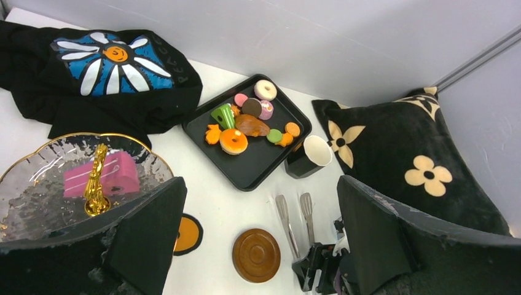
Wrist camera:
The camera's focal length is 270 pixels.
From one end to the other, the dark cup is roughly 127 mm.
A grasp on the dark cup requires a jaw opening of about 73 mm.
The dark cup lies at roughly 623 mm from the camera.
The estimated width of the orange doughnut at (234, 141) is 69 mm.
Taking depth into account, the orange doughnut at (234, 141) and the orange question-mark disc at (188, 239) are 245 mm apart.
